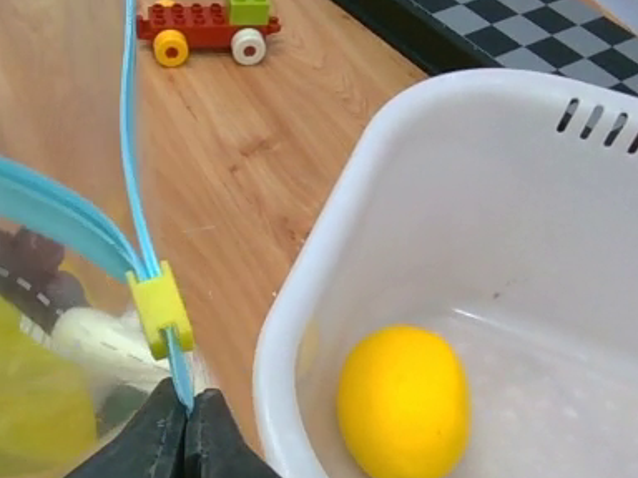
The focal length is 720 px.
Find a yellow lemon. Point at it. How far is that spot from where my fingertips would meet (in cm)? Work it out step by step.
Where the fingertips would meet: pixel (190, 399), depth ~ 14.9 cm
Yellow lemon: pixel (404, 392), depth ~ 33.6 cm
Forward = object depth - fingertip depth = 33.6 - 14.9 = 18.7 cm
Right of the fingertips ~ 9.3 cm
Down from the fingertips ~ 2.0 cm
Distance = sqrt(forward**2 + right**2 + down**2) = sqrt(18.7**2 + 9.3**2 + 2.0**2) = 21.0 cm
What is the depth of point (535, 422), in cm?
39.9
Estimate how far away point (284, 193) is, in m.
0.501
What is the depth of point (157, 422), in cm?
11.8
